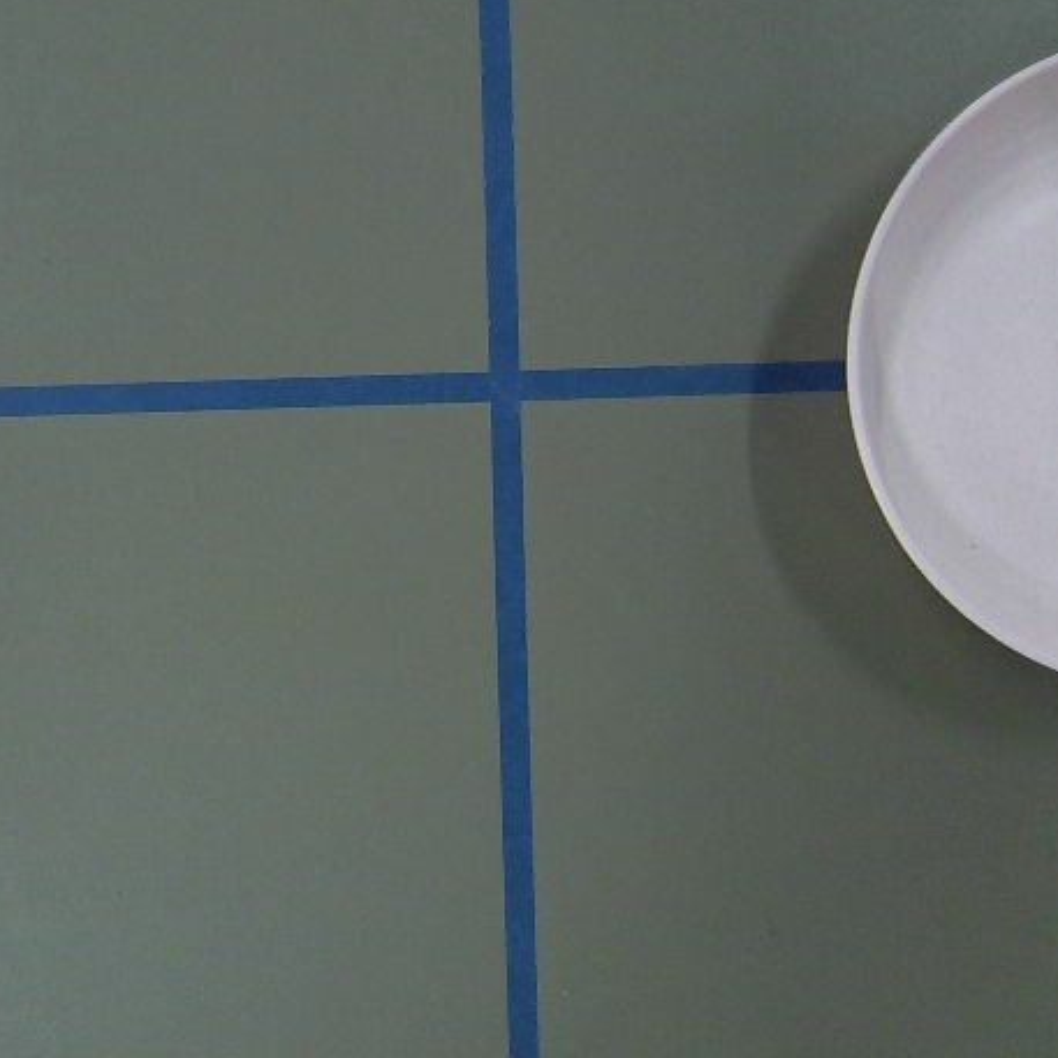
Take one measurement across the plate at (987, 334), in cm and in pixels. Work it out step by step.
Physical span ~ 16.7 cm
Edges: (988, 93), (988, 630)
Apparent span = 630 - 93 = 537 px
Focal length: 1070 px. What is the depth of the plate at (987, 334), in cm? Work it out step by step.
Distance from the camera = focal length * physical span / apparent span = 1070 * 16.7 / 537 = 33.3 cm
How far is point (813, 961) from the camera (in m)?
0.36
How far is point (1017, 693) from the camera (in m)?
0.36
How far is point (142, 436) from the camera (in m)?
0.37
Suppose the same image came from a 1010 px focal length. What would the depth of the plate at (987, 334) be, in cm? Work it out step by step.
Distance from the camera = focal length * physical span / apparent span = 1010 * 16.7 / 537 = 31.4 cm
